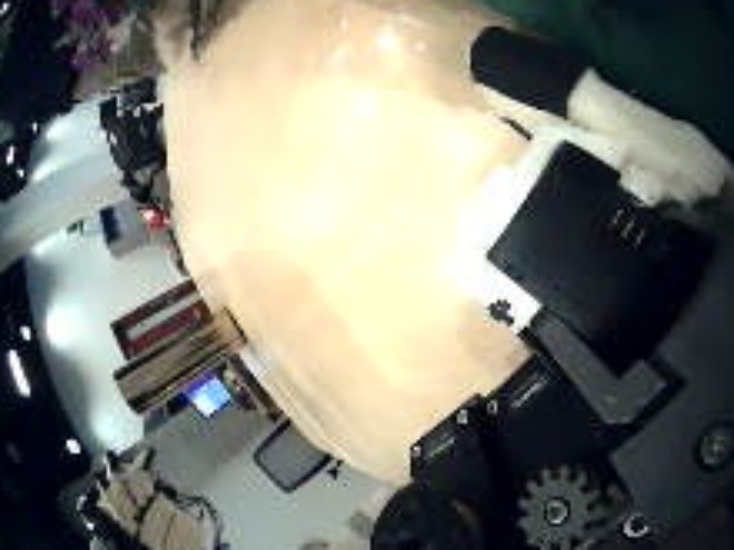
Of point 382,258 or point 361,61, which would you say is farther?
point 382,258

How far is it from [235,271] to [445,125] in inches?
12.83

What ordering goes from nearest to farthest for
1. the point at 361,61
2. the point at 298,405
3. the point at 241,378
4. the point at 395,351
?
the point at 361,61 < the point at 395,351 < the point at 298,405 < the point at 241,378

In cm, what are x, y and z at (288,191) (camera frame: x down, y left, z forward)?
(-5.2, 5.1, 15.4)

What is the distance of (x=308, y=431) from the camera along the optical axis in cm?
65.0

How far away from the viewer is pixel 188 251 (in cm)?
58.9

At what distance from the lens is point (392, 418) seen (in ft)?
0.715

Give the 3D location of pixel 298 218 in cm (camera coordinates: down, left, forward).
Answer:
(-3.6, 4.5, 16.0)

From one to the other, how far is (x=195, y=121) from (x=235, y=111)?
126 mm

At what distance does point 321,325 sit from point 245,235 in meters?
0.118

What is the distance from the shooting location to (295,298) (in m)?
0.222

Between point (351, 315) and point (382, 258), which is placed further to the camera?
point (351, 315)

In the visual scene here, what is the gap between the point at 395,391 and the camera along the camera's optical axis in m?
0.187

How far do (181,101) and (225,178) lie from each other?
169 mm

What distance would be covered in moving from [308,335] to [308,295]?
6.0 cm

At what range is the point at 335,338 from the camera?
20.6cm

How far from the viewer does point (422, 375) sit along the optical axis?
0.153m

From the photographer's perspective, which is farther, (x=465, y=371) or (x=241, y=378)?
(x=241, y=378)

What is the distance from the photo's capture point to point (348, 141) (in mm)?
105

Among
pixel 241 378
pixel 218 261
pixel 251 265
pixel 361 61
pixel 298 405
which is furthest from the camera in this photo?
pixel 241 378

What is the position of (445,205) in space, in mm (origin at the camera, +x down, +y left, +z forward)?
(-26, -29, 90)

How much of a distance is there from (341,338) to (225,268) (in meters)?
0.257

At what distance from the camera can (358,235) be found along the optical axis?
0.129 m
